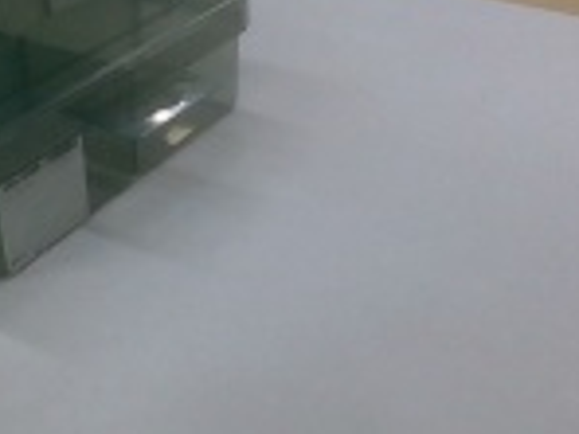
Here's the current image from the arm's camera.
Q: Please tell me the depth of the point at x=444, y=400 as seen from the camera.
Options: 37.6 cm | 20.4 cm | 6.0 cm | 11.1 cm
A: 20.4 cm
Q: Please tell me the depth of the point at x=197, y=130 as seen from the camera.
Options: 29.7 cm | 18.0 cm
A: 29.7 cm
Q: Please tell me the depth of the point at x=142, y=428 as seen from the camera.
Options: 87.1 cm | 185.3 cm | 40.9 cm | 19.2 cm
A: 19.2 cm
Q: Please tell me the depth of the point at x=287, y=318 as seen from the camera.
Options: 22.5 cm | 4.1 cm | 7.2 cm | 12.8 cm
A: 22.5 cm
